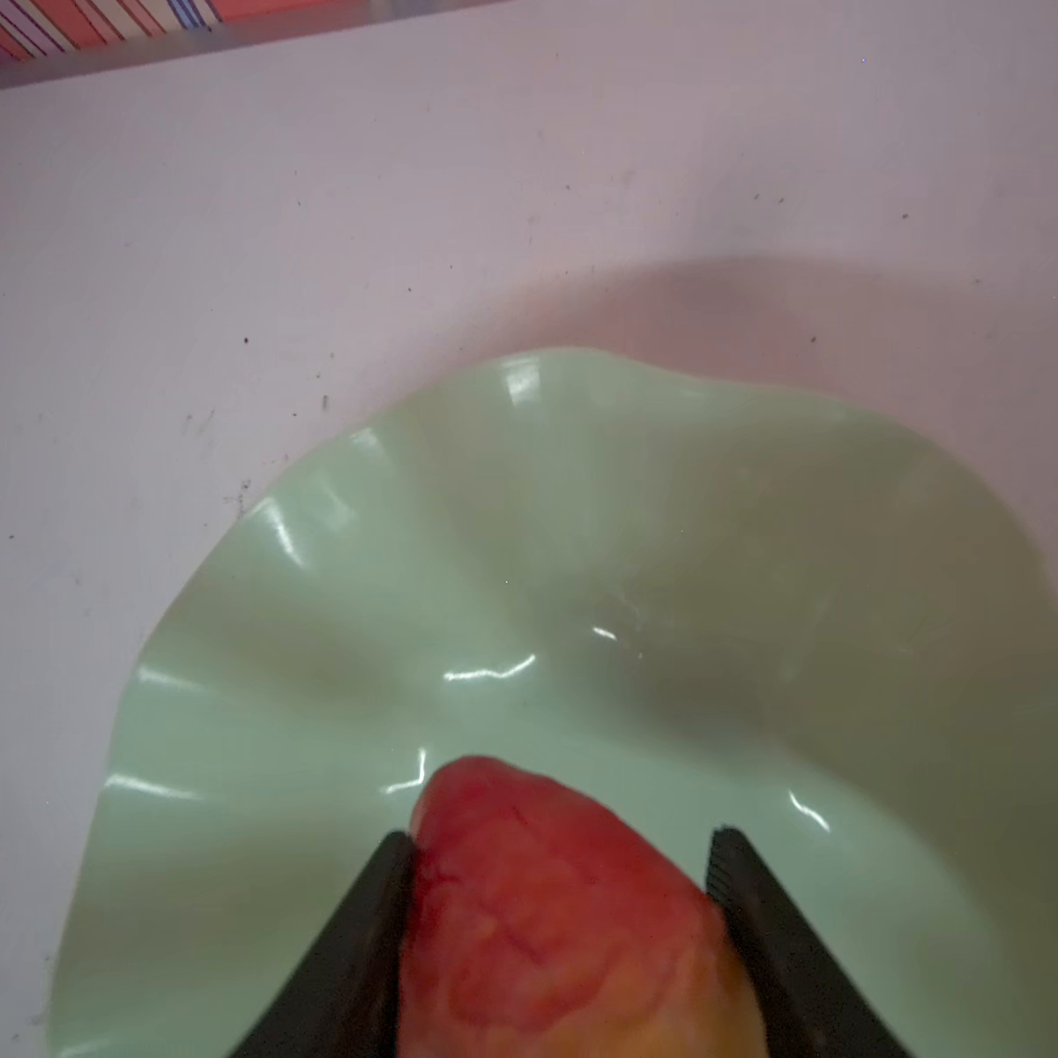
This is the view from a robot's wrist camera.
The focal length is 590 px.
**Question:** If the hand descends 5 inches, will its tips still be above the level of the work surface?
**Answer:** No

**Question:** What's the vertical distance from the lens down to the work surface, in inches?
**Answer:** The camera is at 6.8 inches.

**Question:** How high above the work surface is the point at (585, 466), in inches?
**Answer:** Its height is 1.7 inches.

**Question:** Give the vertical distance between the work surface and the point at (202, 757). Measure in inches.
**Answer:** Its height is 1.9 inches.

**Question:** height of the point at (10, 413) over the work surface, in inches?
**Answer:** It's 0.0 inches up.

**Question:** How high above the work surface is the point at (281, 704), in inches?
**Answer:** Its height is 1.4 inches.

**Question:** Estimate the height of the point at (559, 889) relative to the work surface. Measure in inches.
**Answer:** Its height is 3.9 inches.

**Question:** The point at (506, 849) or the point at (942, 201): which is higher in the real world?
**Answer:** It's the point at (506, 849).

